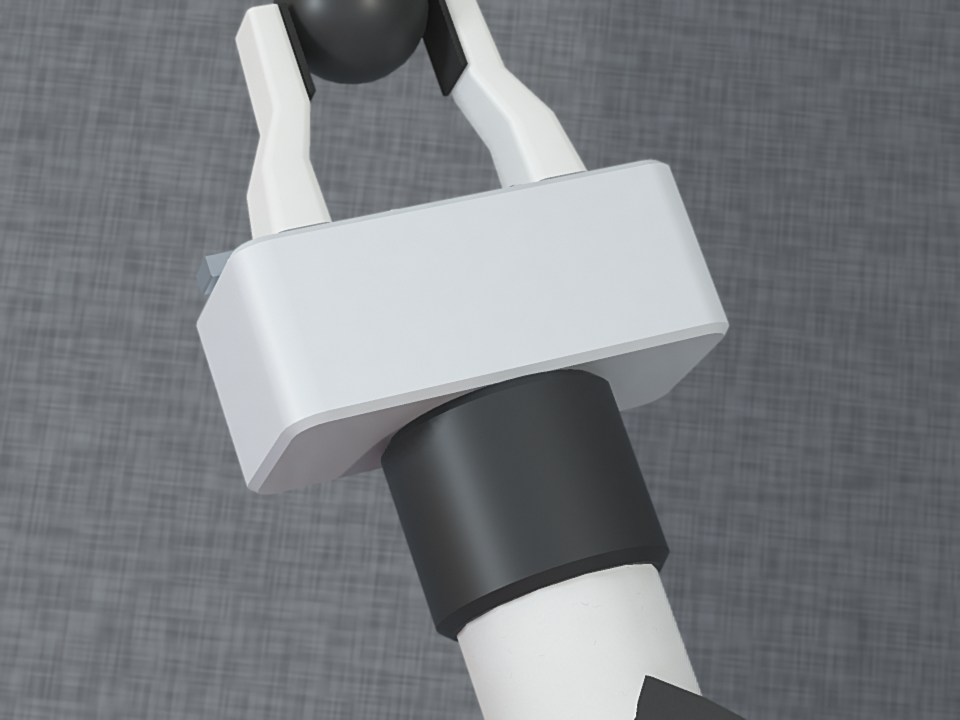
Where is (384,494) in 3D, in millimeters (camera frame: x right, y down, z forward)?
(-59, 83, 1570)

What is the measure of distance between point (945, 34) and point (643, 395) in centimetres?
106.4

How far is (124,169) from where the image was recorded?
1643 millimetres

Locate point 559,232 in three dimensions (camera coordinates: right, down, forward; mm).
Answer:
(20, -32, 634)

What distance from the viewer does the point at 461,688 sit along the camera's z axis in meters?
1.53

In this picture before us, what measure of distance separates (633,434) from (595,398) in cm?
96.4

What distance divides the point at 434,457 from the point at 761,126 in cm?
107.6

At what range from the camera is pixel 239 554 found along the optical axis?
1556 mm

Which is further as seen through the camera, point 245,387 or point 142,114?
point 142,114

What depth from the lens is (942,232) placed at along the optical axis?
1.63m

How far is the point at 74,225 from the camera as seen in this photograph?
1630 mm

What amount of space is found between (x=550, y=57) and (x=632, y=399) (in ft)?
3.34

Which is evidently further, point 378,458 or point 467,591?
point 378,458

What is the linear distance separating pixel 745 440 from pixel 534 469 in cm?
98.9

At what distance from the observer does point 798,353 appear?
160.4 cm

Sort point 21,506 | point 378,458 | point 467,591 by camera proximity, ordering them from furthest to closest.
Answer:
point 21,506
point 378,458
point 467,591

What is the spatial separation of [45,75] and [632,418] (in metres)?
0.45

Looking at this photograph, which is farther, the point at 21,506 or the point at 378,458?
the point at 21,506

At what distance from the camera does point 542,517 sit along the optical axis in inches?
23.77

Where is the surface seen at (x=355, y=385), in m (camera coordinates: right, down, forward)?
(-0.030, 0.006, 0.603)

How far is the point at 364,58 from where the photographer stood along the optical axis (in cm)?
66.1

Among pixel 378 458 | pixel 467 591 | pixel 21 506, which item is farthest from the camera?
pixel 21 506

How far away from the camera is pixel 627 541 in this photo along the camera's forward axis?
1.996 feet
